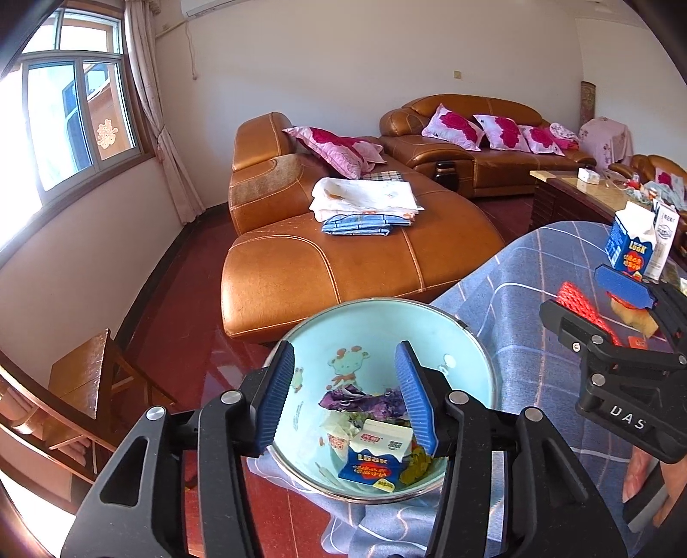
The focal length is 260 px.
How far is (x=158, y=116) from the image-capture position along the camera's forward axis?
146.6 centimetres

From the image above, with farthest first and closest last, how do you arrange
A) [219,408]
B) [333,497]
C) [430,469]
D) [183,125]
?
[183,125]
[430,469]
[333,497]
[219,408]

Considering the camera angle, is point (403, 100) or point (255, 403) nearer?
point (255, 403)

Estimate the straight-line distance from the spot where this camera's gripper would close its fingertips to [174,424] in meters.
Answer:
0.087

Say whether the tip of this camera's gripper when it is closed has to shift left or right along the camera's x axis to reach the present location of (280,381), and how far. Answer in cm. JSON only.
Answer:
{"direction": "left", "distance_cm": 2.4}

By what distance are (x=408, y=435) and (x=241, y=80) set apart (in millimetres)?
2617

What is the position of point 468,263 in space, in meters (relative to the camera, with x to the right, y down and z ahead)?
(0.385, -0.058, 0.757)

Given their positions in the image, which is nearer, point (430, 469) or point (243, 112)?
point (430, 469)

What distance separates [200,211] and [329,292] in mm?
2082

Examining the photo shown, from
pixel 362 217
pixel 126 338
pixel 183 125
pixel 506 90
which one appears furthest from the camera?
pixel 506 90

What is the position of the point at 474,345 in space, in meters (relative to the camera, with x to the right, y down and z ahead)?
(0.126, 0.062, 0.229)

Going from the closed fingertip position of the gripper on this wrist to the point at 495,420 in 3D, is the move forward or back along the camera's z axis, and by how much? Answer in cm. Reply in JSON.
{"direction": "back", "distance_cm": 6.1}

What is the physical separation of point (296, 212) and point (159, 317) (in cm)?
109.1

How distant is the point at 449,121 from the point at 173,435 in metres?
2.326

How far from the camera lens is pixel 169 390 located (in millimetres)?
914

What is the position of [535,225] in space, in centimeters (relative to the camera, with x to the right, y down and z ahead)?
(114.2, -33.9, 125.4)

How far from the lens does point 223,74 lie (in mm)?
1617

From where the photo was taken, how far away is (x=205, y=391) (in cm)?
91.2

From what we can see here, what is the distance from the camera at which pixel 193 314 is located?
1302mm

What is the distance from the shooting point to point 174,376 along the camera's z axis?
0.979 m

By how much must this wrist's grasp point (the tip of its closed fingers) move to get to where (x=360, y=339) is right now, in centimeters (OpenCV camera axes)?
(2.1, 3.7, 19.9)

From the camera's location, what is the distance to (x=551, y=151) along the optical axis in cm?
169.0

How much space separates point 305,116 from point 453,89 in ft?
5.038

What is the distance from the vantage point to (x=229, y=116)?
1.871 meters

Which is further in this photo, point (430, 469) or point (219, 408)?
point (430, 469)

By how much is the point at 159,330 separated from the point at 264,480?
1.058 metres

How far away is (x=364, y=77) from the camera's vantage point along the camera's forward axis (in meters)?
1.886
